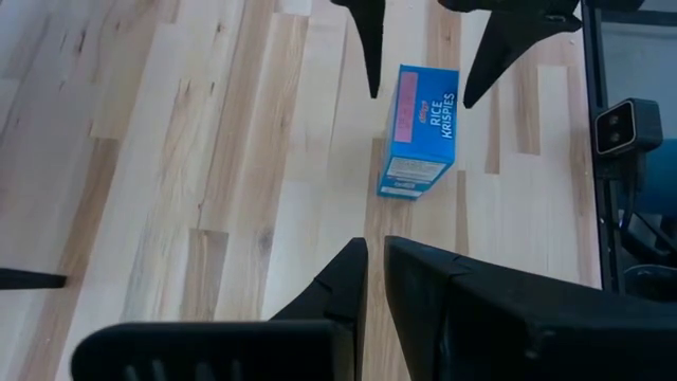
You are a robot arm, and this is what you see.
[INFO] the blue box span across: 5 centimetres
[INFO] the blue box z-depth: 23 centimetres
